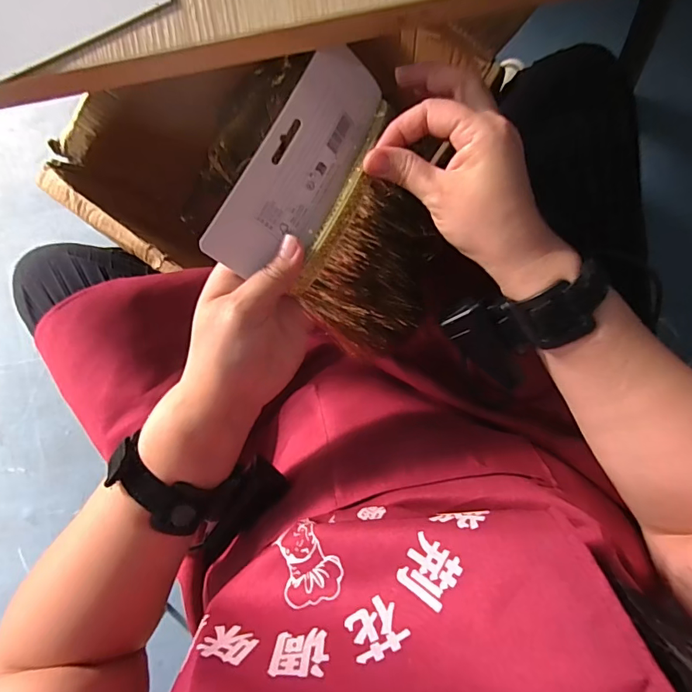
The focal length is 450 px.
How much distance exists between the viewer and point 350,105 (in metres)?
0.293

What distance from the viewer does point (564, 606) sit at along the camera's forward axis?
18.9 cm

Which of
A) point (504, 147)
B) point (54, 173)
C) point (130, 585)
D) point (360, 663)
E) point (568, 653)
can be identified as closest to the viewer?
point (568, 653)

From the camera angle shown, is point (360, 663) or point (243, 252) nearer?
point (360, 663)

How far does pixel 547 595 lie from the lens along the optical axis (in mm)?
194

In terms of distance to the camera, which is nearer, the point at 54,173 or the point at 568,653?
the point at 568,653

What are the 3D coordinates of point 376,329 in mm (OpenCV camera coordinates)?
(22, -12, 329)

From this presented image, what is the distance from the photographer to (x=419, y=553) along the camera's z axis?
228 mm

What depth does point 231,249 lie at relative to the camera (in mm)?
260

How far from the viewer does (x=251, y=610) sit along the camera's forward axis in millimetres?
248

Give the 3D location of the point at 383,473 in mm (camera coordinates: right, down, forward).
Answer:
(26, 86, 306)

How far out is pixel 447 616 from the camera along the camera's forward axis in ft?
0.680

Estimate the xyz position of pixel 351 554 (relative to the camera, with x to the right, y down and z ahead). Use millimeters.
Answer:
(3, 112, 242)

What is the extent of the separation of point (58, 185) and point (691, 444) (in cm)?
73.2

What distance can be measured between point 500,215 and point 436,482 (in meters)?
0.169

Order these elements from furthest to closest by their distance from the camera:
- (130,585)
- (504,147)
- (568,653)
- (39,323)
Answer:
(39,323)
(130,585)
(504,147)
(568,653)

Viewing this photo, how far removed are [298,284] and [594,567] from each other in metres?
0.207

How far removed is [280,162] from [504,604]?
0.257 meters

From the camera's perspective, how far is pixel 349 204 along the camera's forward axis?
10.96 inches

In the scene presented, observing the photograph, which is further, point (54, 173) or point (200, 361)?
point (54, 173)

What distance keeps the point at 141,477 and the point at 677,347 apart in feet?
3.541

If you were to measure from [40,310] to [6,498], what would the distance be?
92.4 centimetres

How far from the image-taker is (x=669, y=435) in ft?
0.877
